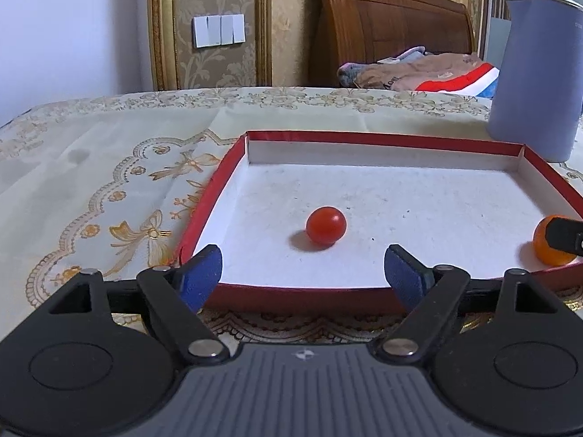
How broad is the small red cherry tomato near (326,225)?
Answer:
29 millimetres
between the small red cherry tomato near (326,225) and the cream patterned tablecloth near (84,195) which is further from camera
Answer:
The cream patterned tablecloth
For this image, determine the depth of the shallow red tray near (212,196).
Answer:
234 millimetres
